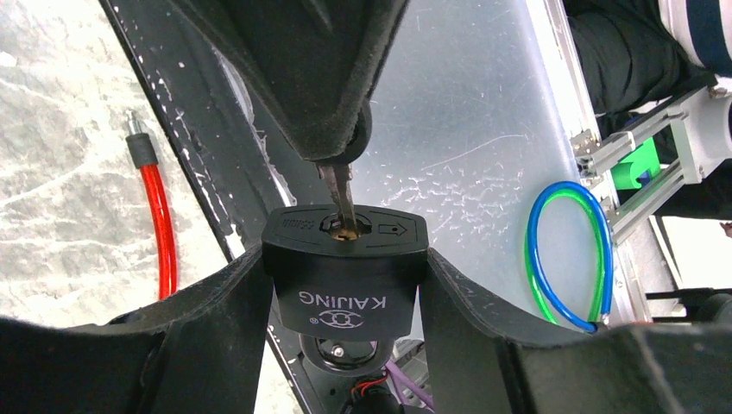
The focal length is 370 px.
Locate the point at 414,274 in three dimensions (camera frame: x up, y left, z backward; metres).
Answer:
(-0.022, -0.017, -0.124)

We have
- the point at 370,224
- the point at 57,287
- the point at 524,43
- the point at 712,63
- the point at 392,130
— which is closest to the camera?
the point at 370,224

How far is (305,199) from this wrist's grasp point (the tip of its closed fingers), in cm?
21.9

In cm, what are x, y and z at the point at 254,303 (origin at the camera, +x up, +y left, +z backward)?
(-2.8, 3.3, -10.9)

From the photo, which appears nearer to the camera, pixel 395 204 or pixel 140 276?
pixel 140 276

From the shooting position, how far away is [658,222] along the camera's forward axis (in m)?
2.17

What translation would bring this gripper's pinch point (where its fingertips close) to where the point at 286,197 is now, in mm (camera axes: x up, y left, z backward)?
(28, 69, -205)

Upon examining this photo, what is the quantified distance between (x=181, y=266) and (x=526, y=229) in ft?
1.39

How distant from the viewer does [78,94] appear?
28.2 cm

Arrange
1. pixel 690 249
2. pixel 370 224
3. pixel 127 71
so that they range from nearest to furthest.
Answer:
1. pixel 370 224
2. pixel 127 71
3. pixel 690 249

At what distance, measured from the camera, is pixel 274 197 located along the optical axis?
350 mm

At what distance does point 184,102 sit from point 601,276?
2.010 ft

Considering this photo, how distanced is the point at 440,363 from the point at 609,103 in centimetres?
75.4

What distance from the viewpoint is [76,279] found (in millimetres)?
280

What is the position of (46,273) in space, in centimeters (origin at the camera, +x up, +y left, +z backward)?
(-4.8, 23.5, -27.2)

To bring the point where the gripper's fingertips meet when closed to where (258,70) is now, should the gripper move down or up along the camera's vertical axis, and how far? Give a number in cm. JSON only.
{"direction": "up", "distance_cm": 4.8}

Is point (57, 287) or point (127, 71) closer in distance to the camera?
point (57, 287)

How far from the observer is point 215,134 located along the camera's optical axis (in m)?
0.33

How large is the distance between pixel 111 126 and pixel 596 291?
65.4 cm

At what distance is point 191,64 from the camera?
1.045ft

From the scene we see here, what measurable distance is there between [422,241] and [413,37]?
372 mm

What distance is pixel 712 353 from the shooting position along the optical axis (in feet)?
0.11

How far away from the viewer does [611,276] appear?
56.3 centimetres

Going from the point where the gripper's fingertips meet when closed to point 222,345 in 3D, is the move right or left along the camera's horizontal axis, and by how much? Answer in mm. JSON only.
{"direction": "left", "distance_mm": 27}

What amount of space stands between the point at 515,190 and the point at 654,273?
2.27 meters

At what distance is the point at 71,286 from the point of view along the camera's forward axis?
0.28 metres

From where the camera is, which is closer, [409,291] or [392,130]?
[409,291]
